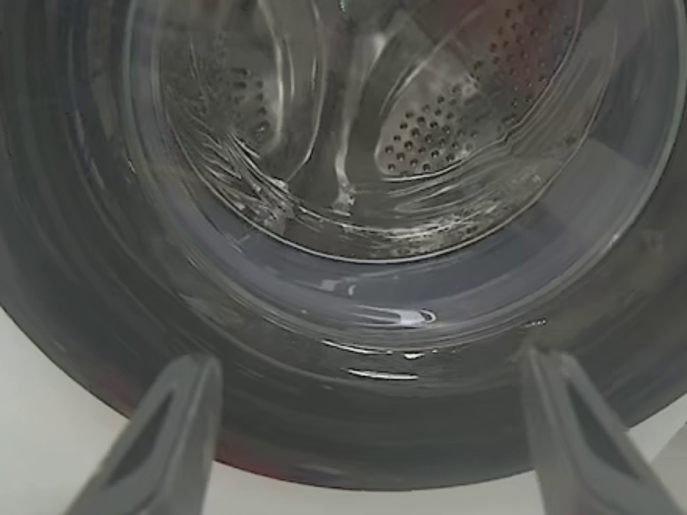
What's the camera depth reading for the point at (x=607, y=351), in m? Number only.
0.467

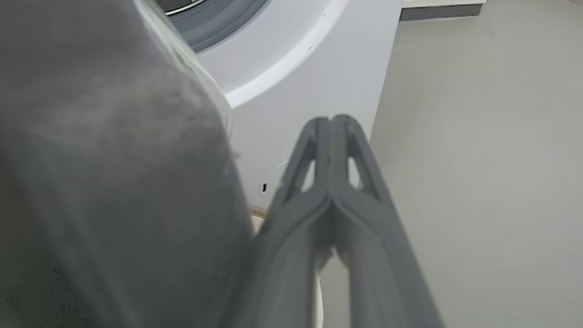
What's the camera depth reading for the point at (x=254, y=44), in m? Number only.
0.522

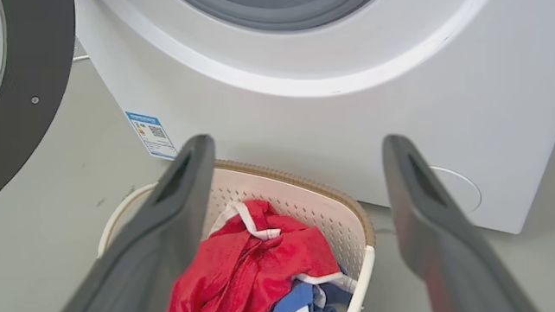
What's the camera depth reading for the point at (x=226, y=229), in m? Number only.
0.619

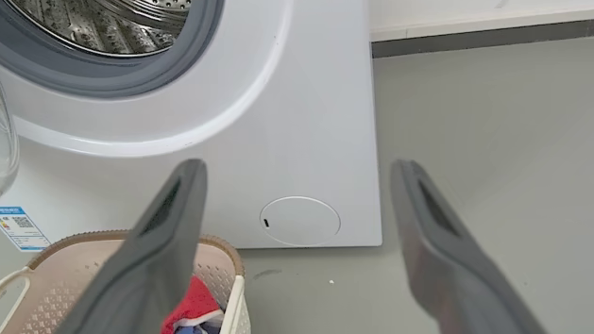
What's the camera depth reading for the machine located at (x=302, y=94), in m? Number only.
0.510

